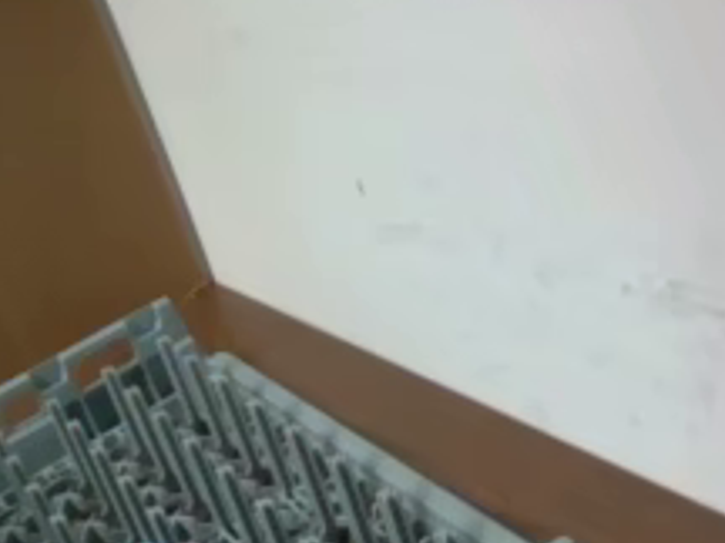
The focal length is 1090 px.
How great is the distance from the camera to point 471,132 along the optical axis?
0.72 meters

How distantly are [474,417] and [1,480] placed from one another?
1.256 ft

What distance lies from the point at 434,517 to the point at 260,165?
0.43m

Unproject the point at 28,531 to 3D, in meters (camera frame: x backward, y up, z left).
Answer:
(-0.827, -0.207, 0.263)

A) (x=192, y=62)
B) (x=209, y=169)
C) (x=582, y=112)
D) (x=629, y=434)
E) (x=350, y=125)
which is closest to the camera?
(x=582, y=112)

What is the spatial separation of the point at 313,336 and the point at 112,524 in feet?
0.99

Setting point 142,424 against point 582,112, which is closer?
point 582,112

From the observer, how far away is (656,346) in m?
0.68

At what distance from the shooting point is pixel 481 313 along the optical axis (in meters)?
0.81

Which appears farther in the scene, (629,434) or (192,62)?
(192,62)

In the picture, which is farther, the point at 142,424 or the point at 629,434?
the point at 142,424

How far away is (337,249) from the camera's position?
93.7 cm

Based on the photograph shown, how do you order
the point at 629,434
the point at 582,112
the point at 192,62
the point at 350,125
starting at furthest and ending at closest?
the point at 192,62, the point at 350,125, the point at 629,434, the point at 582,112

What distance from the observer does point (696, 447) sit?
69.1 centimetres

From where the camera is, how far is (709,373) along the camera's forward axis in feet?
2.14

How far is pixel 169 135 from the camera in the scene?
111.4 centimetres

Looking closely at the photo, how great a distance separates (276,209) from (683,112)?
1.545ft

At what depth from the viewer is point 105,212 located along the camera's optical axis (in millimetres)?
1094

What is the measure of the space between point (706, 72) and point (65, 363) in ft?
1.77

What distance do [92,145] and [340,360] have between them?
0.33 metres

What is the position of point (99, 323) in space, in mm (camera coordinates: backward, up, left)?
(-1112, -52, 272)

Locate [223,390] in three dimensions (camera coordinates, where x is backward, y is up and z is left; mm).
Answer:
(-830, -90, 106)

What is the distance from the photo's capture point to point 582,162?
657mm
